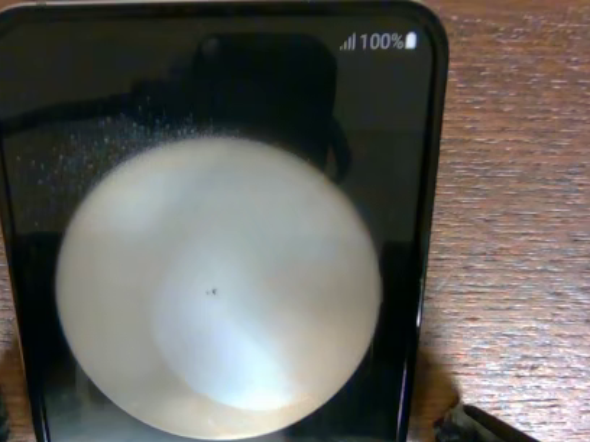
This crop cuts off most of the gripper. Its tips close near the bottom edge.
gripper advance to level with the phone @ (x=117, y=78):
0.8 cm.
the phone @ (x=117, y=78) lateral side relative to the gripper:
Left.
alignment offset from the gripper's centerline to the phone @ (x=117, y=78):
1.7 cm to the left, then 6.6 cm up.
